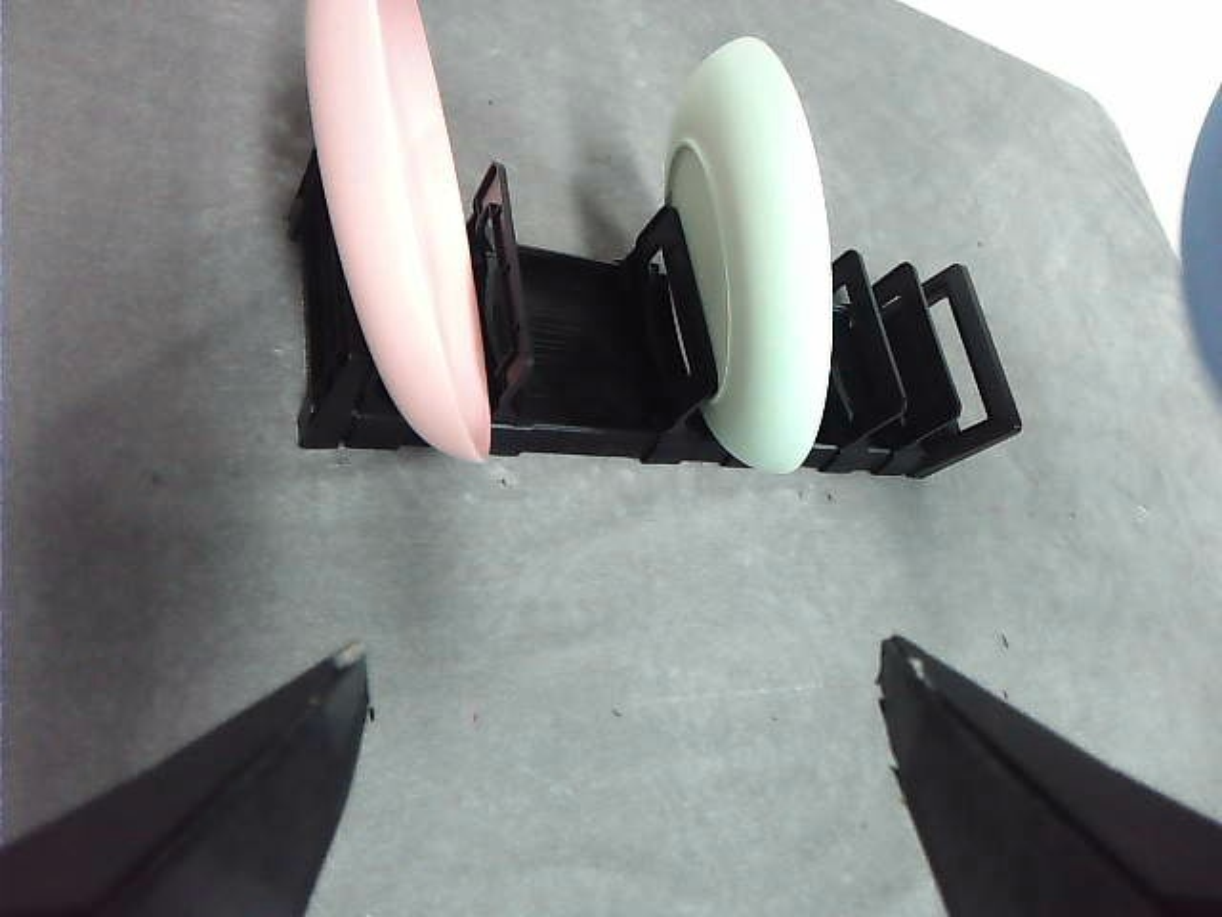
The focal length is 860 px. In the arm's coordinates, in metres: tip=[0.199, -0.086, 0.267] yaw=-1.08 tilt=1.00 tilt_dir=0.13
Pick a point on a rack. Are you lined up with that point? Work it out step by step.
Rack: pixel (575, 365)
Spot straight below the gripper: (291, 868)
Gap right in the picture: about 0.093 m
Gap up in the picture: about 0.245 m
Picture right, in the arm's axes = (cos(yaw), sin(yaw)) = (cos(-1.08), sin(-1.08)) = (0.471, -0.882)
Picture up, in the arm's axes = (-sin(yaw), cos(yaw)) = (0.882, 0.471)
Move = gap right * picture right + gap up * picture up = 0.093 * (0.471, -0.882) + 0.245 * (0.882, 0.471) = (0.260, 0.033) m
New position = tip + move = (0.199, -0.086) + (0.260, 0.033) = (0.459, -0.053) m
Length of the move = sqrt(0.260^2 + 0.033^2) = 0.262 m
Lined up (within 0.02 m)? 0.262 >= 0.02, so no
